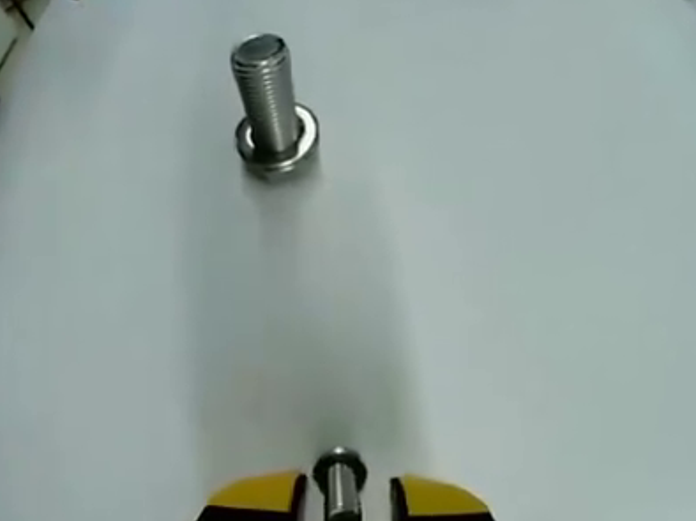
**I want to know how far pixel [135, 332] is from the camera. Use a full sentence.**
From the viewpoint of this photo, pixel [135, 332] is 0.143 metres away.

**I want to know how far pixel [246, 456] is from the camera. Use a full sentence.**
From the viewpoint of this photo, pixel [246, 456] is 0.129 metres away.

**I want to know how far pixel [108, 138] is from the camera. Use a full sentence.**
From the viewpoint of this photo, pixel [108, 138] is 0.176 metres away.

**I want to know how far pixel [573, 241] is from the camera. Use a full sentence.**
From the viewpoint of this photo, pixel [573, 241] is 0.165 metres away.

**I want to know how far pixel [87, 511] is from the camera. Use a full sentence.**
From the viewpoint of this photo, pixel [87, 511] is 0.114 metres away.

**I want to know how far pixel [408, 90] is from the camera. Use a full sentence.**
From the viewpoint of this photo, pixel [408, 90] is 0.188 metres away.

